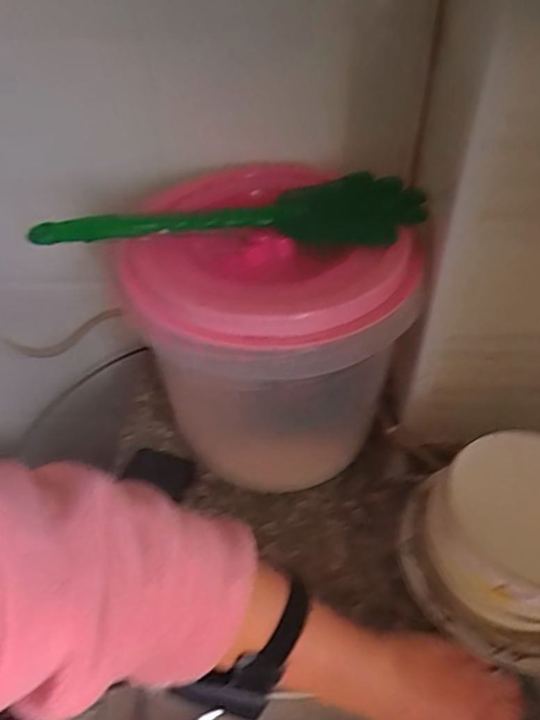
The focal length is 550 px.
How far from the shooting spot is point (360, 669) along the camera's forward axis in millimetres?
401

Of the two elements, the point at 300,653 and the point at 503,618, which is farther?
the point at 503,618

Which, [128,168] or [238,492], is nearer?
[238,492]

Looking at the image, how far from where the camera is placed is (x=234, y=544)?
1.119 ft

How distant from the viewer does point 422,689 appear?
1.370ft

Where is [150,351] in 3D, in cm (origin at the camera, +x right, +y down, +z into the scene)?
(-18.0, -1.3, 83.0)

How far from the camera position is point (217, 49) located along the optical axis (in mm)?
501

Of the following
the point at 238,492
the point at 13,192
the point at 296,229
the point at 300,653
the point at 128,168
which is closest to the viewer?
the point at 300,653

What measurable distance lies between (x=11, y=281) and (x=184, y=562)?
654 mm

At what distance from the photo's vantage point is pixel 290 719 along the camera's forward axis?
0.598m

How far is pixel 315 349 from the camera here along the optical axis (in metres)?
0.447

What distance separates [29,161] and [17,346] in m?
0.308

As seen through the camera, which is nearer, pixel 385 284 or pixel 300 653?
pixel 300 653

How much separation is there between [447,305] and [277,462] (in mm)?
272

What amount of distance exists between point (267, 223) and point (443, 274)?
0.166 metres

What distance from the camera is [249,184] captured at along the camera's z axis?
23.56 inches

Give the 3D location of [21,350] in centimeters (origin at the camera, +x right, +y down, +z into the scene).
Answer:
(-40.2, -1.6, 89.2)

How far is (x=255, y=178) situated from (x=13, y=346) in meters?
0.524

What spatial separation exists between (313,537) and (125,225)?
1.239 ft

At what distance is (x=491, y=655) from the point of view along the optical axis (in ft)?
1.512

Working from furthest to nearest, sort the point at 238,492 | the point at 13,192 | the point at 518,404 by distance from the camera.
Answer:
the point at 13,192, the point at 238,492, the point at 518,404

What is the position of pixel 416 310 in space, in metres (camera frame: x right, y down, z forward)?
(0.129, -0.043, 0.484)

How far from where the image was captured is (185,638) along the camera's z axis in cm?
30.8
